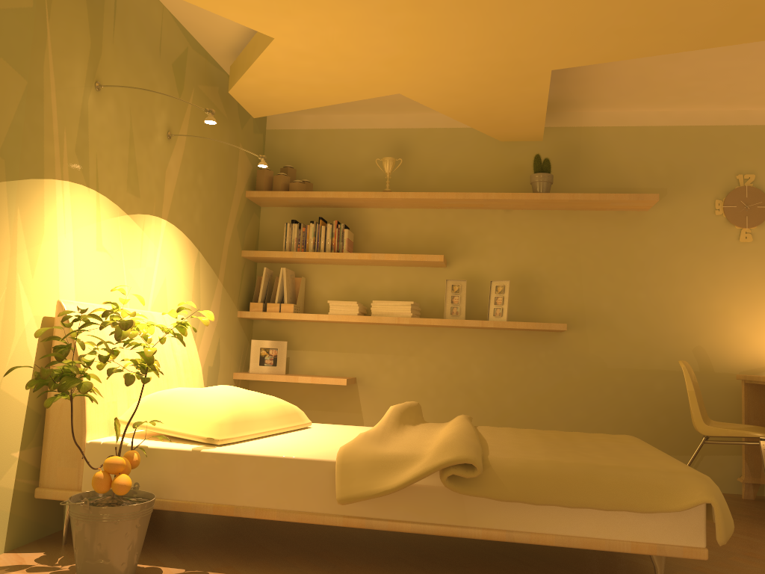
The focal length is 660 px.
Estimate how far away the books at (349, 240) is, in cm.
439.4
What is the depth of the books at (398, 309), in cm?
430.3
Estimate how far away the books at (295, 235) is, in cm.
446.3
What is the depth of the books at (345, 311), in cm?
436.3
